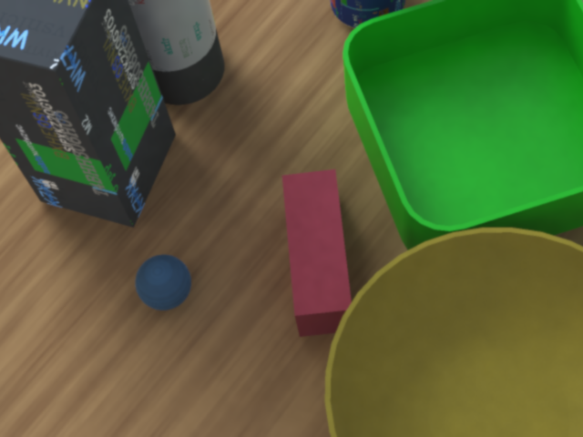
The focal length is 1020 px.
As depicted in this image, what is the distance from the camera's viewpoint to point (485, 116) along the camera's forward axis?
0.676 meters

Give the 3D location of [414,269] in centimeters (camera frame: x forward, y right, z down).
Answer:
(59.2, 7.1, 3.0)

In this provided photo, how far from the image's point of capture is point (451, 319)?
0.606 m

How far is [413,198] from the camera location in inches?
25.70

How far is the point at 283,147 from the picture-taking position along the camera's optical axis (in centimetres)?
68.3

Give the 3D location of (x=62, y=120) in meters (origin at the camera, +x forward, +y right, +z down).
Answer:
(0.558, -0.126, -0.054)

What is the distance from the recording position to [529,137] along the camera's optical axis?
2.185 ft

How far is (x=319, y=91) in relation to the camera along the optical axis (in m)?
0.701

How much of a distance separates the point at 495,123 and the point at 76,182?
0.896 ft

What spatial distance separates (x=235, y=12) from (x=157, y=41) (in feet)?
0.371

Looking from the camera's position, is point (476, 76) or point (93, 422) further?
point (476, 76)

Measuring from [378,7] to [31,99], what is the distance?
0.261m

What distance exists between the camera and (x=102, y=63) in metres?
0.558

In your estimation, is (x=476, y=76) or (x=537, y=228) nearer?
(x=537, y=228)

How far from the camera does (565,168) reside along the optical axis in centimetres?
65.3

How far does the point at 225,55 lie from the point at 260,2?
0.170 ft
